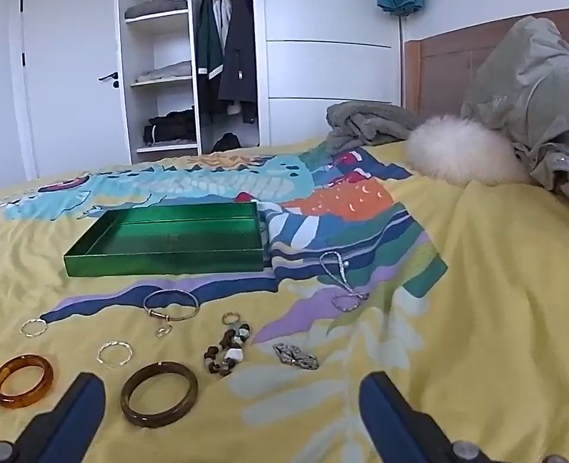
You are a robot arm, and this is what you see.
Pixel (171, 58) is how far from the camera? Around 2.14 meters
Quick one: depth of pixel (306, 45)? Around 1.66 meters
Can you tell how far pixel (349, 81) is from the camera? Around 1.73 meters
How much distance separates the camera from pixel (75, 9)? Around 1.95 meters
Let me know the depth of pixel (494, 288). Around 0.29 meters
What's the distance between pixel (306, 45) and pixel (72, 118)? Around 1.73 meters
Which one's further back, pixel (72, 118) or pixel (237, 415)? Pixel (72, 118)
